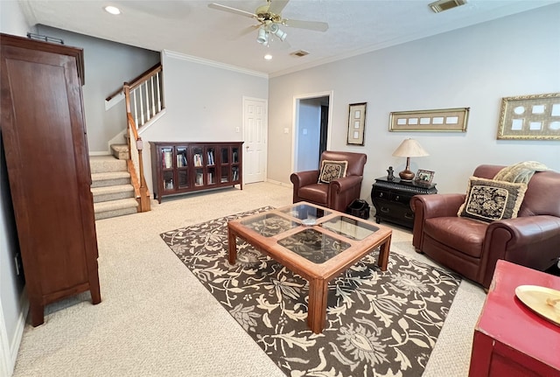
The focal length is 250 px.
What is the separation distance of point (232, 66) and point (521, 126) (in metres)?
4.82

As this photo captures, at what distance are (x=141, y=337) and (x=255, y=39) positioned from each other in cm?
385

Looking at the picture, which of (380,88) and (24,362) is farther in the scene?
(380,88)

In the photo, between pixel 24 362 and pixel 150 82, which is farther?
pixel 150 82

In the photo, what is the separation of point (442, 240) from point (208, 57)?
15.6ft

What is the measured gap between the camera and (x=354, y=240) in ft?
6.54

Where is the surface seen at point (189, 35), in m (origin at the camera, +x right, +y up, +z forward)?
(-1.32, 2.23, 3.64)

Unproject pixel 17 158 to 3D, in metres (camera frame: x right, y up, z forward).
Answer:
(-1.47, 0.17, 1.40)

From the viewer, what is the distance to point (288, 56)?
14.7ft

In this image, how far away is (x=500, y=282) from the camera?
1265mm

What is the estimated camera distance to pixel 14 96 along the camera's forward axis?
136 cm

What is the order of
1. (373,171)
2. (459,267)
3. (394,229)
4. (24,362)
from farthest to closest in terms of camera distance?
(373,171) > (394,229) > (459,267) > (24,362)

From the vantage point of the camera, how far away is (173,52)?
14.6ft

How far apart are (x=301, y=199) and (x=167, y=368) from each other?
2828 mm

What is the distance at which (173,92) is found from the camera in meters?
4.63

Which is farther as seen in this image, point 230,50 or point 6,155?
point 230,50

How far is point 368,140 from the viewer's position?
4082 mm

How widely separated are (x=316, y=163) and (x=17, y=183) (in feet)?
18.8

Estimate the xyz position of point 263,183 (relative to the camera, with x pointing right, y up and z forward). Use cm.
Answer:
(-40, 13, 620)

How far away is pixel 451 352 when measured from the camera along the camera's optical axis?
56.2 inches

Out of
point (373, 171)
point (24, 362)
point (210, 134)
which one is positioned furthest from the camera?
point (210, 134)

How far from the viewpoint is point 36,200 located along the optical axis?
4.91 ft

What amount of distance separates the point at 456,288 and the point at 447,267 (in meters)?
0.29
